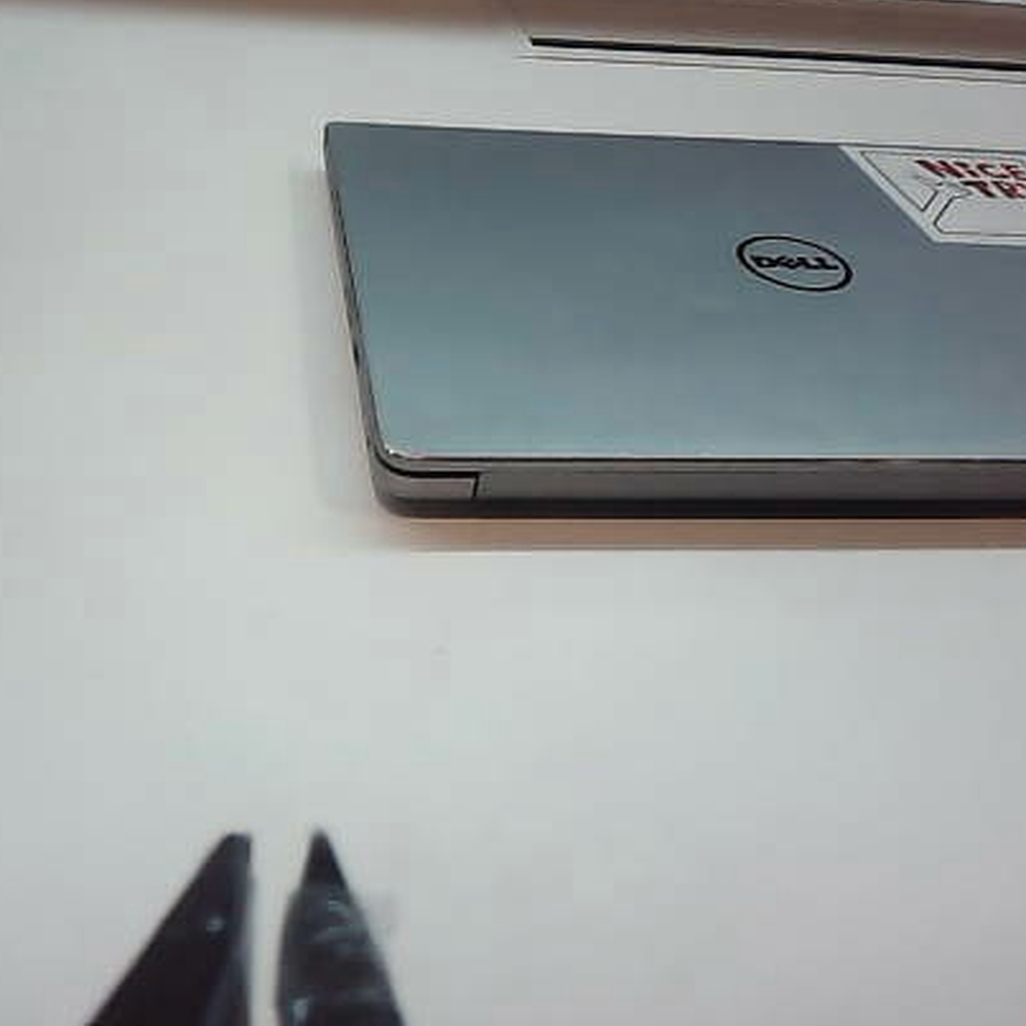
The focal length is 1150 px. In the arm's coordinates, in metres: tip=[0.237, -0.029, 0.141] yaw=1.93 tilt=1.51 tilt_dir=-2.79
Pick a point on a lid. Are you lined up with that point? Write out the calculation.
Lid: pixel (752, 301)
Going straight down, the gripper lands: below the picture
Error right in the picture ≈ 0.135 m
Error up in the picture ≈ 0.292 m
Picture right, in the arm's axes = (cos(yaw), sin(yaw)) = (cos(1.93), sin(1.93)) = (-0.352, 0.936)
Picture up, in the arm's axes = (-sin(yaw), cos(yaw)) = (-0.936, -0.352)
Move = error right · picture right + error up · picture up = 0.135 · (-0.352, 0.936) + 0.292 · (-0.936, -0.352) = (-0.321, 0.024) m
New position = tip + move = (0.237, -0.029) + (-0.321, 0.024) = (-0.084, -0.005) m
Length of the move = √((-0.321)² + 0.024²) = 0.322 m
Lined up (within 0.02 m)? 0.322 ≥ 0.02, so no
